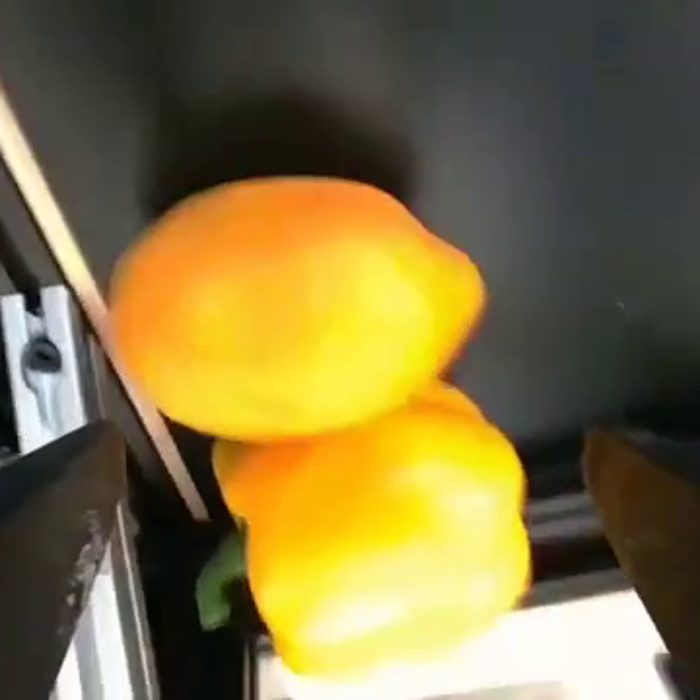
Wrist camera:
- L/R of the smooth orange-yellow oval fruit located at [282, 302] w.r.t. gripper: Left
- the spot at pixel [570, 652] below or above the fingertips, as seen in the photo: Below
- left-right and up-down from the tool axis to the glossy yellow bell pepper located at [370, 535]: Right: 0.2 cm; down: 3.4 cm
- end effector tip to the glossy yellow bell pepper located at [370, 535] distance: 4.2 cm
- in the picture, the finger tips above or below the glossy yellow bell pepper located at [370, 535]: Above
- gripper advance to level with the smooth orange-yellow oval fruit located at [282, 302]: 2.4 cm
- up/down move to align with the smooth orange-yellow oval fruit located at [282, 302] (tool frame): Up: 2.1 cm
